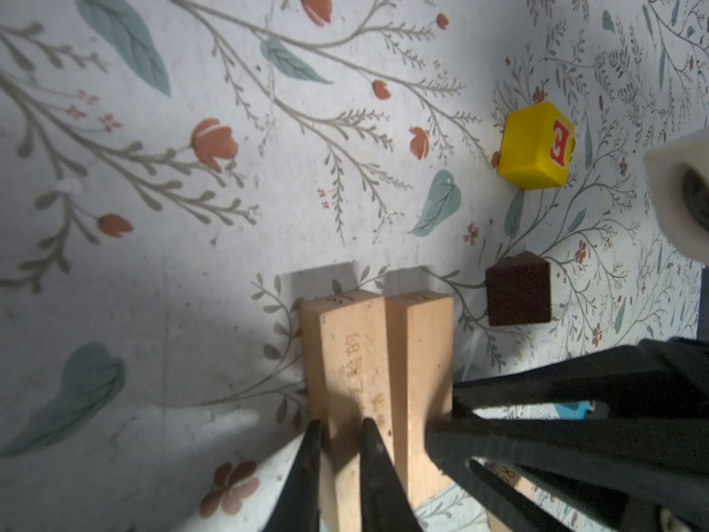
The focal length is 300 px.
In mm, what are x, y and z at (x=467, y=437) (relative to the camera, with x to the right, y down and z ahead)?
(38, 55, 105)

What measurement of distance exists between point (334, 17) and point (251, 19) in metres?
0.028

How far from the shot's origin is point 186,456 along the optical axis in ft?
0.265

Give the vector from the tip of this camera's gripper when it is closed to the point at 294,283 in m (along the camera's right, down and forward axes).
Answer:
(-0.014, -0.046, 0.001)

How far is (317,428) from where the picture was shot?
3.41 inches

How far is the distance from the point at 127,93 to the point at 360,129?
6.7cm

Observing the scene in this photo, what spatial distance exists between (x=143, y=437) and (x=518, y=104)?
0.657ft

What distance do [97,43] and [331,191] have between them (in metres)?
0.065

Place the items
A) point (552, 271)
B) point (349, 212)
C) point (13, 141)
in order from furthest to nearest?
point (552, 271) > point (349, 212) > point (13, 141)

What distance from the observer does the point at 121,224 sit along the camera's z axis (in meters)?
0.068

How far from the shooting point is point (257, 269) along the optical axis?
0.088 m

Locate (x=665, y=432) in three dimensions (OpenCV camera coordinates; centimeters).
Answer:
(8.3, 4.2, 8.4)

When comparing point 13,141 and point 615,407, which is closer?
point 13,141

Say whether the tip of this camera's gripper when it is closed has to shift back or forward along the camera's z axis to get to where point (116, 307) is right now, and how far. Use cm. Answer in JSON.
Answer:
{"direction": "back", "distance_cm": 2.5}

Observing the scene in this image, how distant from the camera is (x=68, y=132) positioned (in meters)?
0.062

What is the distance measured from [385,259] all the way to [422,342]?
0.032 metres

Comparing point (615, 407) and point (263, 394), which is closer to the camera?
point (263, 394)

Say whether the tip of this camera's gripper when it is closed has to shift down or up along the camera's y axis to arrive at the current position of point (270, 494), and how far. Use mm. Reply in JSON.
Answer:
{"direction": "down", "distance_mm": 19}

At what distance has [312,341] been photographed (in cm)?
9.2

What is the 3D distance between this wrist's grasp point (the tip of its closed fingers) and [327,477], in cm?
1.4

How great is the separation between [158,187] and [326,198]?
4.8 centimetres

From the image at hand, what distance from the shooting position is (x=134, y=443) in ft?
0.241

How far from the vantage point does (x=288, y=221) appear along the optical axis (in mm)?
92

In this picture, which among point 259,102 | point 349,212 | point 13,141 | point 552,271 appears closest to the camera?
point 13,141

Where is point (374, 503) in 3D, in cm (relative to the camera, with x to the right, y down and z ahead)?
(0.4, 4.7, 6.4)

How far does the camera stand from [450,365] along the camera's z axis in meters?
0.122

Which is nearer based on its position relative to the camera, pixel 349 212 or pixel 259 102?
pixel 259 102
